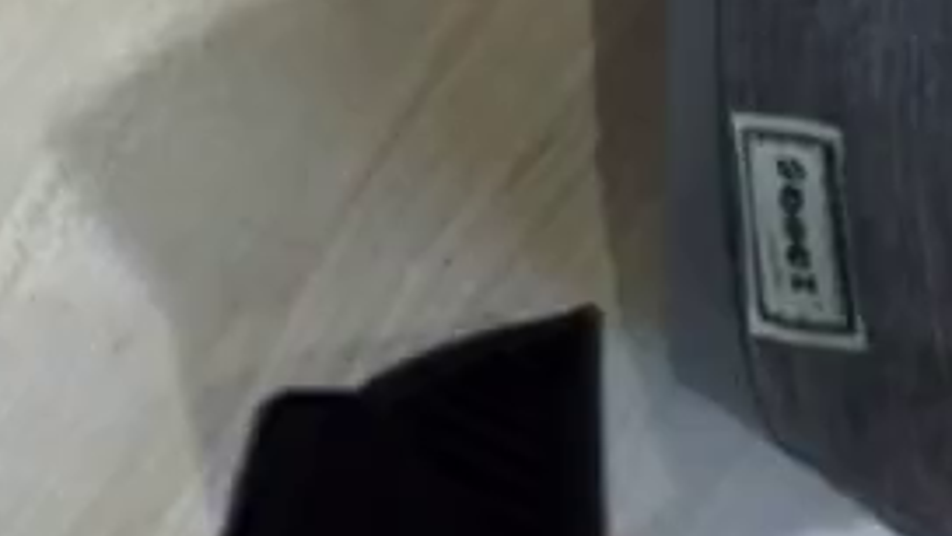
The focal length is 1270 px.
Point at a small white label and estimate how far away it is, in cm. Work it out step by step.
Pixel: (796, 232)
Edge pixels: (743, 237), (840, 229)
Size in pixels = sqrt((840 - 743)^2 + (237 - 229)^2) = 97 px
True size ≈ 1.5 cm
Depth = focal length * true size / size in pixels = 1270 * 1.5 / 97 = 19.6 cm
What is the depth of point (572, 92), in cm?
22.5
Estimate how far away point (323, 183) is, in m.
0.217
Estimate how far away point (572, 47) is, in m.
0.223
